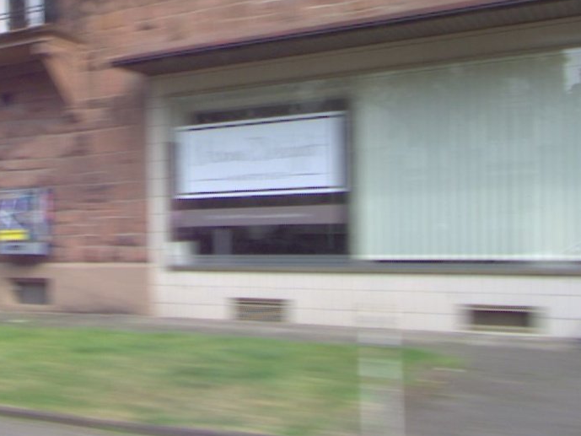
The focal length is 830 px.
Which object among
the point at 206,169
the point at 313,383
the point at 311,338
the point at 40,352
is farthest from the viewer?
the point at 206,169

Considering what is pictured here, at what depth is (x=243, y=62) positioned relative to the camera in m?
11.5

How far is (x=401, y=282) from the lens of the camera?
10841 millimetres

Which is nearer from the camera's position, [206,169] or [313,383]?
[313,383]

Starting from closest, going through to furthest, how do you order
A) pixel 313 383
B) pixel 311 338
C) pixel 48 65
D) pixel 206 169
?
pixel 313 383 < pixel 311 338 < pixel 206 169 < pixel 48 65

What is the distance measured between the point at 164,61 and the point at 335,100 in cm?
257

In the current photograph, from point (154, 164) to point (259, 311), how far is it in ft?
8.51

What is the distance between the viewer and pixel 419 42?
35.4 feet

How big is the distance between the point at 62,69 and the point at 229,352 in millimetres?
6002

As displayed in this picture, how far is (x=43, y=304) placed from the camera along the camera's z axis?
13.0 metres

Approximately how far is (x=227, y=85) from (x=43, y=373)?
573 centimetres

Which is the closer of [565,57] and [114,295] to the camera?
[565,57]

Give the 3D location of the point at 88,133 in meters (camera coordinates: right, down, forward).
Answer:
(-3.11, -1.27, 12.60)

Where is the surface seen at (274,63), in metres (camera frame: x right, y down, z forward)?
(-0.25, -2.00, 11.47)

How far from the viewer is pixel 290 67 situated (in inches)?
448

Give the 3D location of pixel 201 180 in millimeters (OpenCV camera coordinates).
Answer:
(-1268, -525, 11838)

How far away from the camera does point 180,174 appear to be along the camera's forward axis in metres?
11.9

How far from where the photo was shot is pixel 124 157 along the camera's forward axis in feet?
40.4

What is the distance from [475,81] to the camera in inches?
418

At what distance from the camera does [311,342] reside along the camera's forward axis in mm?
9711

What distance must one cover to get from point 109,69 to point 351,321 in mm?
5101

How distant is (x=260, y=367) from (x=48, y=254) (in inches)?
256

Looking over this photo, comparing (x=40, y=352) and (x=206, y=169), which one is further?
(x=206, y=169)
